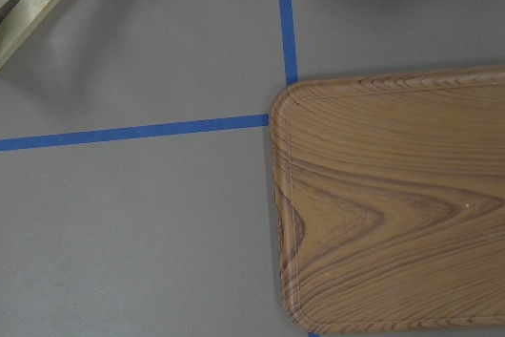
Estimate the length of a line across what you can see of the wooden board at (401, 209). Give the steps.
Real size ≈ 21.2 cm
Edges: (395, 77), (407, 328)
Size in pixels = √((407 − 395)² + (328 − 77)²) = 251 px
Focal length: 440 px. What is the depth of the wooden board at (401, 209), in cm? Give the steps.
Distance from the camera = focal length × real size / size in pixels = 440 × 21.2 / 251 = 37.2 cm
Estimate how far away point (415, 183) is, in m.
0.36
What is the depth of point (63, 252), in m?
0.41
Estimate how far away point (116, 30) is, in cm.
37.9
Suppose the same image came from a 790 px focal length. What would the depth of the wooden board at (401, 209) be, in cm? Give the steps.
Distance from the camera = focal length × real size / size in pixels = 790 × 21.2 / 251 = 66.7 cm
